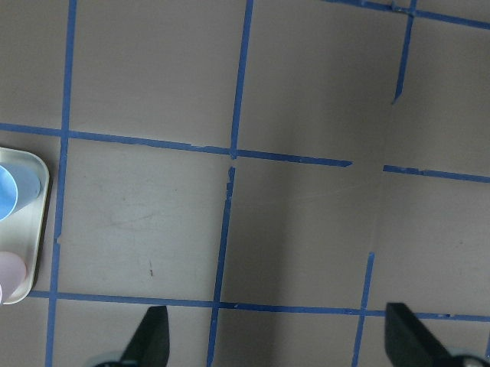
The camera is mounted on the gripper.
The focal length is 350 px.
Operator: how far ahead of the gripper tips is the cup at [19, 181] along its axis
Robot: About 271 mm, forward only.
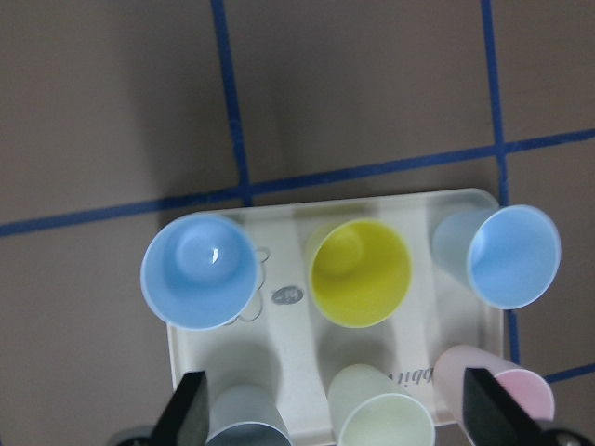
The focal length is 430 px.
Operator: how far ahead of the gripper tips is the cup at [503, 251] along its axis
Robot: About 213 mm, forward only.
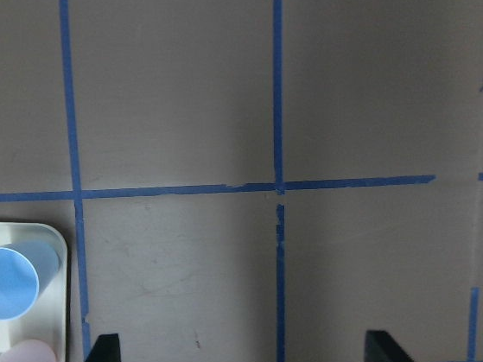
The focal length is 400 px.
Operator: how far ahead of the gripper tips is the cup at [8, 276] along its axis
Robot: About 287 mm, forward only.
